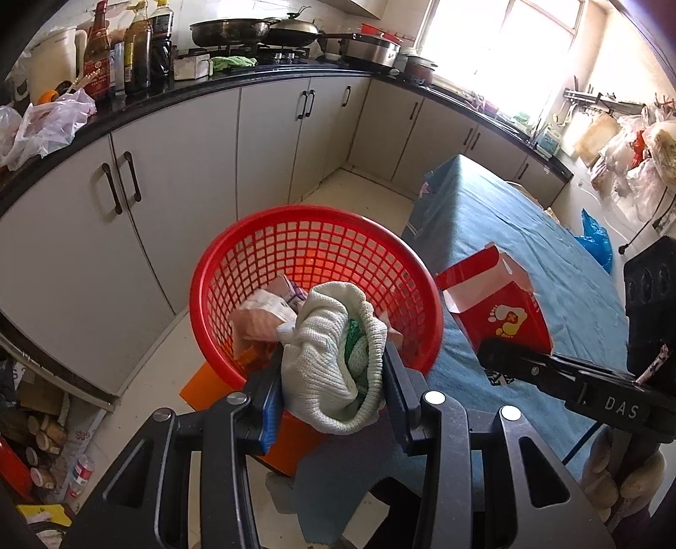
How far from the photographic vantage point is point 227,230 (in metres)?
0.217

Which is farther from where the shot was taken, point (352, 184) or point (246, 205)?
point (352, 184)

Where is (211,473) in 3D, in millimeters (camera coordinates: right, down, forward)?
(-31, 47, 45)

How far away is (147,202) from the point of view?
0.479 m

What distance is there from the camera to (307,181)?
1.360 metres

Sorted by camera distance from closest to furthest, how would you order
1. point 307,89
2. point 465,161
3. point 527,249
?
point 527,249 < point 465,161 < point 307,89

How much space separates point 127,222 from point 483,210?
741mm

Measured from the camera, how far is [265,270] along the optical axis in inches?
11.25

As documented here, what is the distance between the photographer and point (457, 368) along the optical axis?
0.187 m

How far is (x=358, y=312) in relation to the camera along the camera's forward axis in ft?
0.372

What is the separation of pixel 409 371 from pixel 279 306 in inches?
4.87

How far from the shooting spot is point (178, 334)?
2.709 ft

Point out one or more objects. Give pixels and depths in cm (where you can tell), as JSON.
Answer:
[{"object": "black counter stand bottles", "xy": [127, 50]}, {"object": "red mesh basket", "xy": [313, 253]}, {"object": "bunched white knit glove", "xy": [333, 359], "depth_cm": 9.5}]

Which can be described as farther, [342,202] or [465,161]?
[342,202]

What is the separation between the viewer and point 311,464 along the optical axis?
0.649 feet

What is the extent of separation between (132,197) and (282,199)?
2.684ft

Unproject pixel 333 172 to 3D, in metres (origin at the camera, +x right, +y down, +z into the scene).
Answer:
(-0.019, -0.772, 1.727)

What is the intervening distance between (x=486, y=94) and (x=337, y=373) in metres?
2.284
